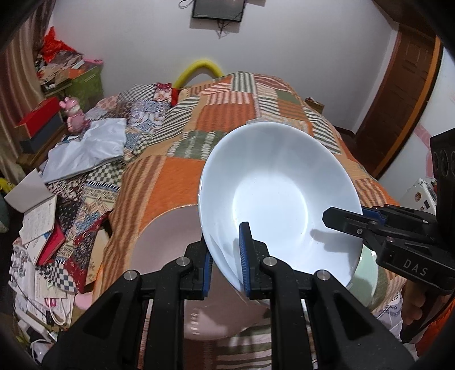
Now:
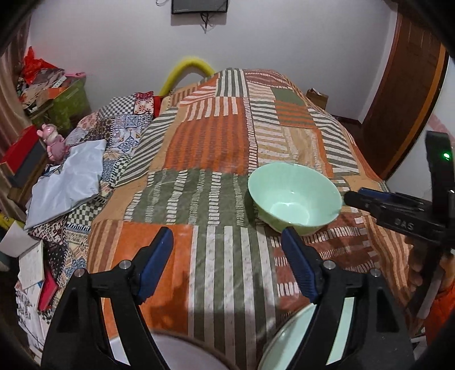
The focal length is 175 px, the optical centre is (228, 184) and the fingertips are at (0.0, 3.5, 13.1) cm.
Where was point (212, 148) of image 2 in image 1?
[231, 121]
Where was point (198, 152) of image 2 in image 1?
[221, 123]
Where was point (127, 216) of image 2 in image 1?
[170, 153]
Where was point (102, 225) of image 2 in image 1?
[145, 160]
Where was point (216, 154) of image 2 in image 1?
[235, 125]
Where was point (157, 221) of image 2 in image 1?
[194, 157]
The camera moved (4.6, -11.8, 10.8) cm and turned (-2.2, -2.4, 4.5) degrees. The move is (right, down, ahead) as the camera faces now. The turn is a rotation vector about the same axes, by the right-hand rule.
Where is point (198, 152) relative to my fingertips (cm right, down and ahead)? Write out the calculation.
Match in image 1: (221, 123)
Lens distortion: too large to triangulate
Estimated depth: about 33.5 cm
Right of the camera: about -5.9 cm
Down from the camera: about -6.1 cm
From the fingertips = (right, down, depth) - fingertips = (-5.9, -6.1, 33.5) - (0.0, 3.5, 13.1) = (-5.9, -9.6, 20.4) cm
If I closed now, would that point be between the fingertips? no
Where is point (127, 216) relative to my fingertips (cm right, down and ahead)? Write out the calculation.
Match in image 1: (170, 153)
Lens distortion: too large to triangulate
Estimated depth: about 23.9 cm
Right of the camera: about -15.8 cm
Down from the camera: about 5.1 cm
From the fingertips = (right, down, depth) - fingertips = (-15.8, 5.1, 23.9) - (0.0, 3.5, 13.1) = (-15.8, 1.6, 10.8) cm
If I closed now, would that point be between the fingertips? no
